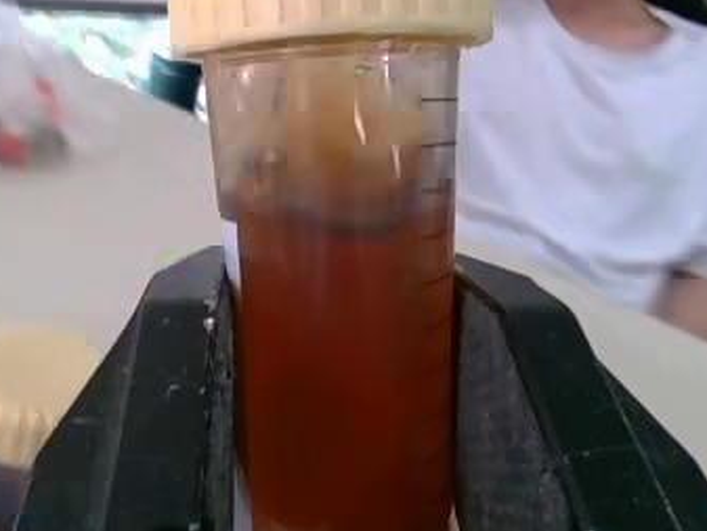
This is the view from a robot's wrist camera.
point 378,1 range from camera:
73 millimetres
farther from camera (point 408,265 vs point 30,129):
Point 30,129
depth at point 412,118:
78 millimetres
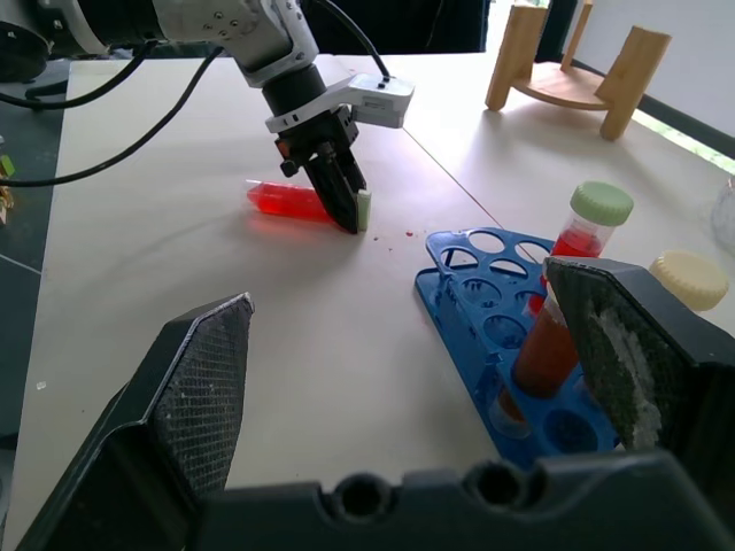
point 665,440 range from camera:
63 millimetres
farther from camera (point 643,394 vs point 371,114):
Point 371,114
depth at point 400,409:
274 millimetres
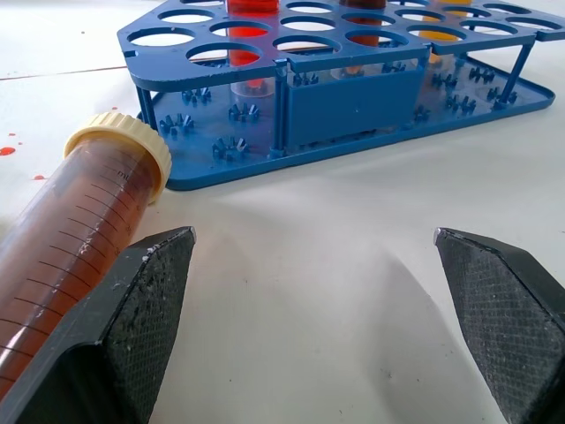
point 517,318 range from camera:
66 millimetres
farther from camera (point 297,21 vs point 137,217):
Point 297,21
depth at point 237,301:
111 millimetres
